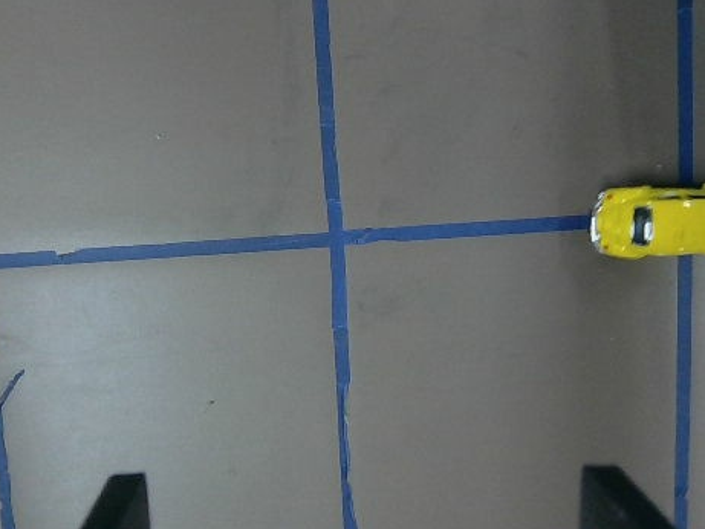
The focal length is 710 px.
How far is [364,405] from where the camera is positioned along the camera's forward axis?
0.507 metres

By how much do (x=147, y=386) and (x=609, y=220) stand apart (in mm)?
329

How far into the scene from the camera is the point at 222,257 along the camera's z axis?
1.575 feet

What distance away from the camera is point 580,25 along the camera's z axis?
0.466 metres

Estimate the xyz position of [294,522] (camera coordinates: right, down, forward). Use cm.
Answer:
(-4.2, 18.5, 52.0)

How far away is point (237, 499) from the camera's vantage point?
1.687ft

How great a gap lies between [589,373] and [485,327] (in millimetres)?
81

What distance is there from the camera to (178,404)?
49.8 cm

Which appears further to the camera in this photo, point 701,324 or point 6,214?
point 701,324

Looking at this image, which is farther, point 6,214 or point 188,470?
point 188,470

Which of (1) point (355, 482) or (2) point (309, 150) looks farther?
(1) point (355, 482)

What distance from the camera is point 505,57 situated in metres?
0.467

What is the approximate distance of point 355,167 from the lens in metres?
0.474

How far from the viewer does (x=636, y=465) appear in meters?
0.528

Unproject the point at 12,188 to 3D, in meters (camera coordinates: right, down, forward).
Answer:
(-0.227, -0.050, 0.462)

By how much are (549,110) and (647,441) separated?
9.65 inches

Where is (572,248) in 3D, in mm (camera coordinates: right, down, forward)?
(149, -11, 495)

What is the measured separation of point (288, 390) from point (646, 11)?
1.141ft

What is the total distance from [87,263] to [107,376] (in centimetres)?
8.1

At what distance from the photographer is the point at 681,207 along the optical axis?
1.502 ft

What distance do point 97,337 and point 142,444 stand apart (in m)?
0.083
